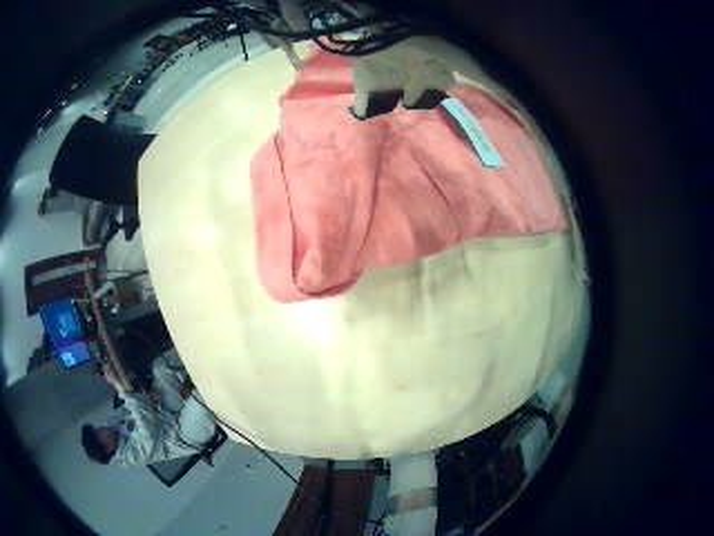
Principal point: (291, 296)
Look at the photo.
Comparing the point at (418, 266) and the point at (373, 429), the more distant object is the point at (373, 429).
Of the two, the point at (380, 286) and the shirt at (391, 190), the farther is the point at (380, 286).
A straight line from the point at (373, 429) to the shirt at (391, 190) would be 29.5cm long.
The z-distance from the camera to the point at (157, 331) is 148.6cm.
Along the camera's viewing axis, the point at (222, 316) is 22.6cm out.
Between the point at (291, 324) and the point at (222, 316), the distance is 10.5cm.
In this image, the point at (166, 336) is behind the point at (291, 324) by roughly 138.5cm.
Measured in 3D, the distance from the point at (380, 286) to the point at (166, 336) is 211.5cm.
